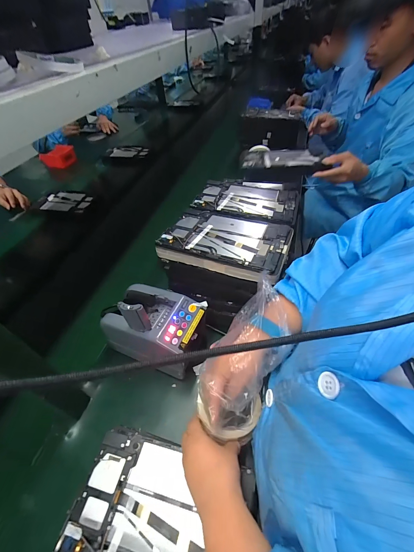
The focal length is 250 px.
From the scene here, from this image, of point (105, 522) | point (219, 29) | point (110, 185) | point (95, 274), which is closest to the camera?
point (105, 522)

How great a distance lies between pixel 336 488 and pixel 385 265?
0.522 feet

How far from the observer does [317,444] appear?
0.587ft

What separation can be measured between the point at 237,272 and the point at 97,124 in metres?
1.548

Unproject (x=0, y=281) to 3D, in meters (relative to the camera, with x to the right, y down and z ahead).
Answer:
(-0.895, 0.024, 1.094)

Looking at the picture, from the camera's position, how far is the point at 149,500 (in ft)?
1.136

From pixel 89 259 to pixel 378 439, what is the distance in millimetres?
1278

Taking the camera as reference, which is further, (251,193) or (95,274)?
(95,274)

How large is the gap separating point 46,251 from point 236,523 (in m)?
1.209

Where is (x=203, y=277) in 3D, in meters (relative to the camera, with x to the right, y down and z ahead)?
(-0.007, 0.003, 0.484)

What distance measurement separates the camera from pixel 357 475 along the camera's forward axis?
0.469 feet

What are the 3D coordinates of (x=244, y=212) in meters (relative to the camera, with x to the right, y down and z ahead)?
(0.087, -0.147, 0.584)

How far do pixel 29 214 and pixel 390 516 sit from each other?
1251mm

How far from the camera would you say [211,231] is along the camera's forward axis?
52.1 cm

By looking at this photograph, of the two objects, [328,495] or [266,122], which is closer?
[328,495]

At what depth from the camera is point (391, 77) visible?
840mm

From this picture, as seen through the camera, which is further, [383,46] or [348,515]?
[383,46]

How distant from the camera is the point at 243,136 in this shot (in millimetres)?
1128

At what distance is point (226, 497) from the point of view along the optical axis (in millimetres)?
268

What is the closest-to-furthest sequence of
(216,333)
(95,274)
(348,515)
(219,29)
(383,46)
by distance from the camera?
1. (348,515)
2. (216,333)
3. (383,46)
4. (219,29)
5. (95,274)

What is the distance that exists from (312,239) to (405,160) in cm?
53.9

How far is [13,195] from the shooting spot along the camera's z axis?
3.224ft

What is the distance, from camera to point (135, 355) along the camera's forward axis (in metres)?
0.520
